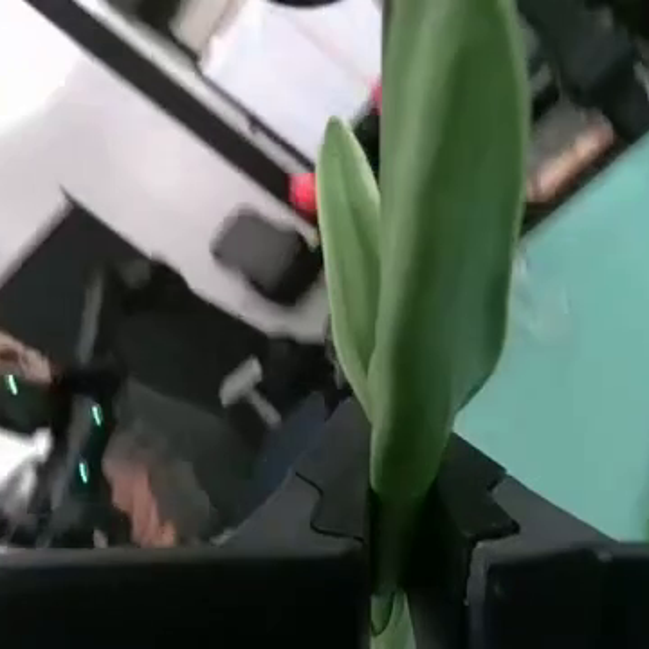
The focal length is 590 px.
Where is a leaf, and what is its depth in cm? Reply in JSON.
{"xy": [455, 109], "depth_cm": 6.6}
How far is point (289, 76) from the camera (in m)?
3.290
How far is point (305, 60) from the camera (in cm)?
323.4
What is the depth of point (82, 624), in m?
0.036
